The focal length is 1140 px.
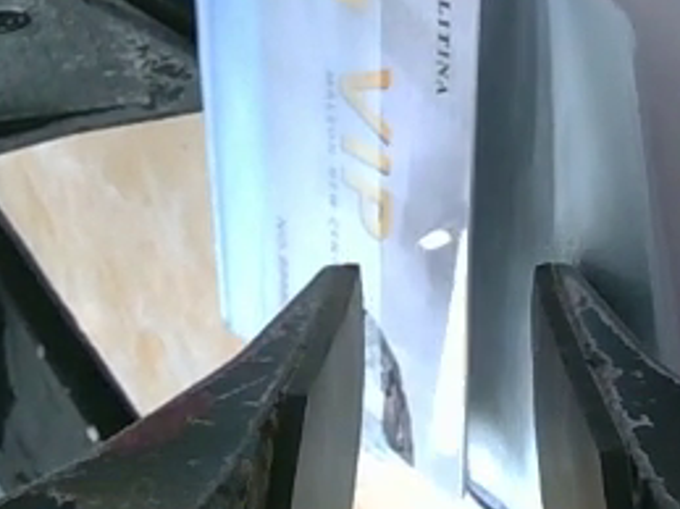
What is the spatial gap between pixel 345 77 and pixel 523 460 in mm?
64

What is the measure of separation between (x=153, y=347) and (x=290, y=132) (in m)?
0.144

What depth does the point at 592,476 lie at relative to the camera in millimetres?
85

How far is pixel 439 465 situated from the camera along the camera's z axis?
180mm

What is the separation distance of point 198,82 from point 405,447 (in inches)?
3.03

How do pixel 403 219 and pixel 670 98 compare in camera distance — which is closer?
pixel 670 98

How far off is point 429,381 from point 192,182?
10.6 cm

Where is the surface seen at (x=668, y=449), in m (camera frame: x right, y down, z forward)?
(0.025, 0.015, 0.086)

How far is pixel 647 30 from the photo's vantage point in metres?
0.125

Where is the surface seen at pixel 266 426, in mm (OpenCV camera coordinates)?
(-6, 14, 94)

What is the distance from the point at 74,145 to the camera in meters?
0.327

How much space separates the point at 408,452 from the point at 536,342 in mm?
55

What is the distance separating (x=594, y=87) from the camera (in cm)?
13.4

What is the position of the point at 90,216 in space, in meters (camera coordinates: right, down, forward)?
(-0.069, -0.012, 0.333)

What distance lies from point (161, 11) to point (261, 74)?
34 mm

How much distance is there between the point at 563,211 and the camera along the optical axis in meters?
0.146

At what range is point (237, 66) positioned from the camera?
19.4cm

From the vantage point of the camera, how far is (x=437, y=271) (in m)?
0.161

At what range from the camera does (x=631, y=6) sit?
0.126 m
